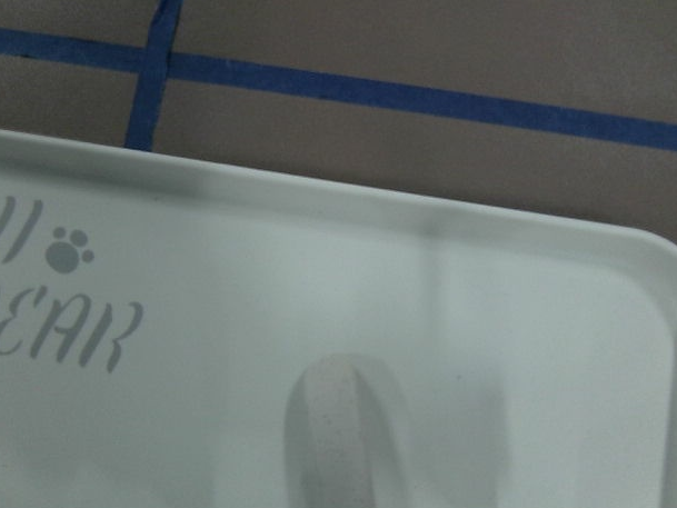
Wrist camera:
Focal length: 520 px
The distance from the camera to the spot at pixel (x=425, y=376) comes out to seventeen centimetres.
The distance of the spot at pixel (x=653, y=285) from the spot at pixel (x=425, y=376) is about eight centimetres.
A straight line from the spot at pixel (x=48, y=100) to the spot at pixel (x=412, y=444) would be seventeen centimetres long.
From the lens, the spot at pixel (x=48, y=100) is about eighteen centimetres away.
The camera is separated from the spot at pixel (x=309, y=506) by sixteen centimetres.
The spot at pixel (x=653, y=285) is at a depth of seventeen centimetres.
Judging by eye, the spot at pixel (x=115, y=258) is seventeen centimetres from the camera.
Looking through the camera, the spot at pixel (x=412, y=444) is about sixteen centimetres away.
